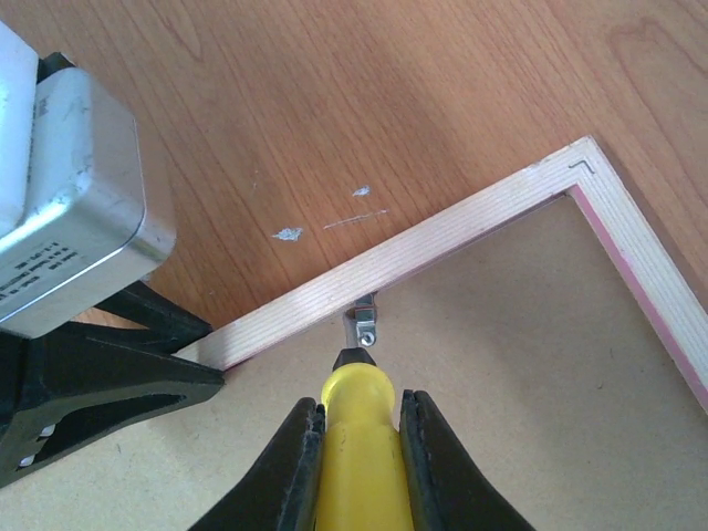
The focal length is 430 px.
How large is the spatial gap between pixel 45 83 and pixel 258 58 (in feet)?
0.483

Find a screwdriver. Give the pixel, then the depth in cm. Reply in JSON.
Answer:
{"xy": [356, 487], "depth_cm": 6.1}

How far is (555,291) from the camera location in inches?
7.17

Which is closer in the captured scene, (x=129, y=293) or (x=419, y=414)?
(x=419, y=414)

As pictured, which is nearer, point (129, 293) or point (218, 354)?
point (129, 293)

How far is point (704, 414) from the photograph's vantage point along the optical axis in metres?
0.171

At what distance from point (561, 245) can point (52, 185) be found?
179mm

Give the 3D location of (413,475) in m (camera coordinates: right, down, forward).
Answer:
(0.008, 0.030, 0.061)

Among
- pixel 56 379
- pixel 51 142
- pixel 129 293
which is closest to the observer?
pixel 51 142

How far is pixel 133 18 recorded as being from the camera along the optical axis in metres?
0.218

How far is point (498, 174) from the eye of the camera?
0.628 feet

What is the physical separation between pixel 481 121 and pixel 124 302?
0.165 metres

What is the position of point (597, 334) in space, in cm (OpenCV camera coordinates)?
(10.2, 3.0, 17.9)

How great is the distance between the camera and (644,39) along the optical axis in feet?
0.632

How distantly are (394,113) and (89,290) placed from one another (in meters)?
0.154

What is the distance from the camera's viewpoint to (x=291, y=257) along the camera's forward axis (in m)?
0.196

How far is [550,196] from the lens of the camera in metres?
0.177

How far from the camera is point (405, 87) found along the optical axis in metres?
0.200
